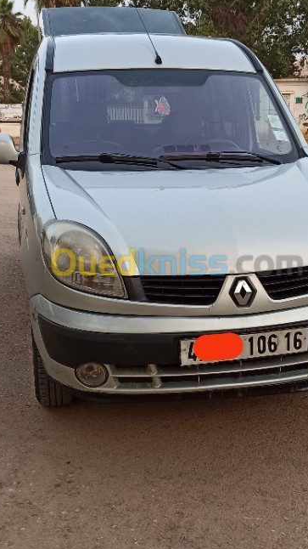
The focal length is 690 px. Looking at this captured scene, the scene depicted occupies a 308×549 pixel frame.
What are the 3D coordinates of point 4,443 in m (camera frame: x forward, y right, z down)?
(3.21, -0.68, 0.77)

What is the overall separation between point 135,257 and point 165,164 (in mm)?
976

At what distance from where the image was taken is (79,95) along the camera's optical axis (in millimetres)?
4027

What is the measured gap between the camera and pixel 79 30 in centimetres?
666

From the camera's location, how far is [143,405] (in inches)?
138

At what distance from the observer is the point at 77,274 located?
9.38 feet

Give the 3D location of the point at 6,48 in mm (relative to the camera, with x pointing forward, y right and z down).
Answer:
(45457, -9661, -14757)

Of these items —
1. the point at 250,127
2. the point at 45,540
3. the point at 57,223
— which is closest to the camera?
the point at 45,540

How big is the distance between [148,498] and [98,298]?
0.81m

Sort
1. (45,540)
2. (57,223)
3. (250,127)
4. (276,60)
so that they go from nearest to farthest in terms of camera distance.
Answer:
1. (45,540)
2. (57,223)
3. (250,127)
4. (276,60)

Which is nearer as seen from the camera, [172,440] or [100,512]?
[100,512]

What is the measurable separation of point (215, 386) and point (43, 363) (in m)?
0.81

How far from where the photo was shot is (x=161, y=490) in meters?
2.78

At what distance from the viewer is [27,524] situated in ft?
8.48

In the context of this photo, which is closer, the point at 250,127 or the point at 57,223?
the point at 57,223

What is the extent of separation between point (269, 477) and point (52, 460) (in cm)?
94

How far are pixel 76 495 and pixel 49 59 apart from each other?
8.85 ft

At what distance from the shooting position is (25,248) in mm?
3652

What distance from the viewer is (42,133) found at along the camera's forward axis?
384 centimetres

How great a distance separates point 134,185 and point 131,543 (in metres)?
1.59

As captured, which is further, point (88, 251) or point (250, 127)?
point (250, 127)

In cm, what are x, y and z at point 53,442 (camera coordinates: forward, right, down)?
(321, -46, 77)

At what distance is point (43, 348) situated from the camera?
3.00 meters
